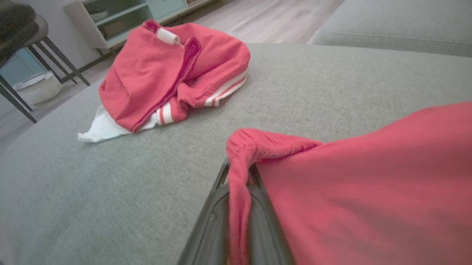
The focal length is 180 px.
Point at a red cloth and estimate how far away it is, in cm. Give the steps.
Pixel: (163, 73)
Edges: (100, 96), (238, 40)
Size in pixels = √((238 - 100)² + (96 - 40)²) = 149 px
True size ≈ 20.0 cm
Distance = focal length × true size / size in pixels = 180 × 20.0 / 149 = 24.2 cm
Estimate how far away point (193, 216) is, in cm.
13.3
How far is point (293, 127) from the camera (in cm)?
16.2
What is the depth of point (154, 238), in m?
0.132
